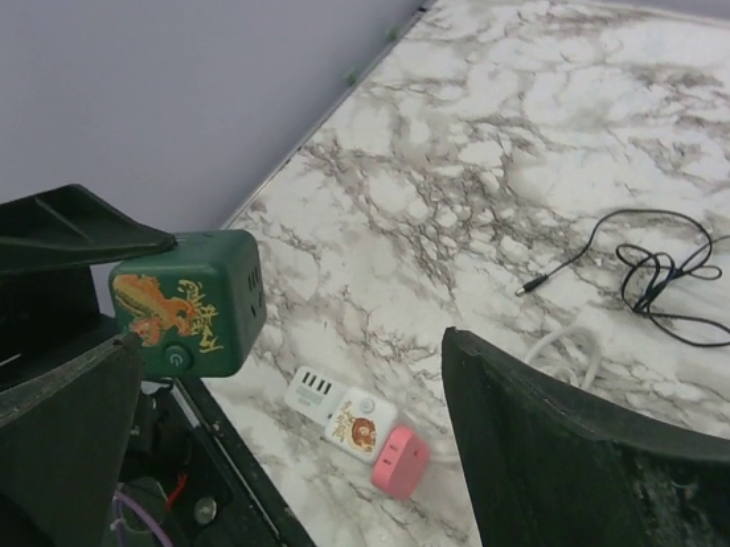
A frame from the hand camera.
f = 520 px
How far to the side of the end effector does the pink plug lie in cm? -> right: 8.2
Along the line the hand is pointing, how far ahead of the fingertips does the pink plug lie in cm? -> 8.2
